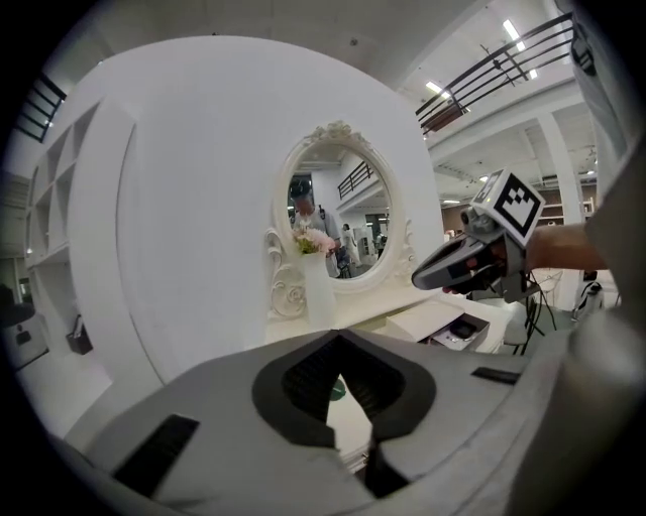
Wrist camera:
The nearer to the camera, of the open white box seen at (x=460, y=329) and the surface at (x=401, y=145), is the open white box seen at (x=460, y=329).
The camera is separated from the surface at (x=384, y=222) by 68.2 centimetres.
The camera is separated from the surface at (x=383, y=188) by 67.0 centimetres.
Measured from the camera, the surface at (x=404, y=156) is 68.4 centimetres away.
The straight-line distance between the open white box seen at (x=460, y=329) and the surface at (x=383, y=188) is 64.5 centimetres.
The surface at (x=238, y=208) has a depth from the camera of 47.4 centimetres.
